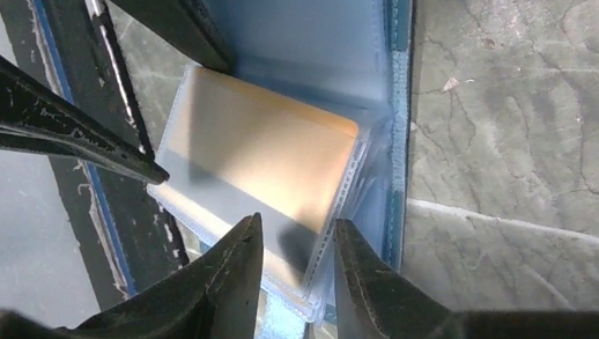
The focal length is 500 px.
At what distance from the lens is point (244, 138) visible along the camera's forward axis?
0.572ft

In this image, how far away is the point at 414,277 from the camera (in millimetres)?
162

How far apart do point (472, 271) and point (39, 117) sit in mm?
127

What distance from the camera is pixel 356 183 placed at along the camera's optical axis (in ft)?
0.49

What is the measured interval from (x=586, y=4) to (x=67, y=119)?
13.2 centimetres

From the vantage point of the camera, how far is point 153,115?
245mm

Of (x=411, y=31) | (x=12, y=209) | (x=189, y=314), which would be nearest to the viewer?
(x=189, y=314)

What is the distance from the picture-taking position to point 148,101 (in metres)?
0.24

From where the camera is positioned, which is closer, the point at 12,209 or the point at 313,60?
the point at 313,60

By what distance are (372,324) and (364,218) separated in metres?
0.09

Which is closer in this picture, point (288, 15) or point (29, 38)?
point (288, 15)

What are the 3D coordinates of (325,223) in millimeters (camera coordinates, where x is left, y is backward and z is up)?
(-8, -153, -16)

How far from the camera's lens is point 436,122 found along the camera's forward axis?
0.14m

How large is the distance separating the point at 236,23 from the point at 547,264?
126 mm

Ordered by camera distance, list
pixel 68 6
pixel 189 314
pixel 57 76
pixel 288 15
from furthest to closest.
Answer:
pixel 57 76
pixel 68 6
pixel 288 15
pixel 189 314

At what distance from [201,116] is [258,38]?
0.04 metres

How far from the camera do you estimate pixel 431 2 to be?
0.14m

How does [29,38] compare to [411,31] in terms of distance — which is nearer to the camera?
[411,31]

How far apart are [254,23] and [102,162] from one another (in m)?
0.07

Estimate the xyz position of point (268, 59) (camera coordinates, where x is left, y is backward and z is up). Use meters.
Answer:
(0.011, -0.174, 0.038)

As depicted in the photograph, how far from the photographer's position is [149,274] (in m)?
0.29

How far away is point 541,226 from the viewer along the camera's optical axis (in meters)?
0.13

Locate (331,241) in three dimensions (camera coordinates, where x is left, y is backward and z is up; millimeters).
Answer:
(-10, -153, -22)
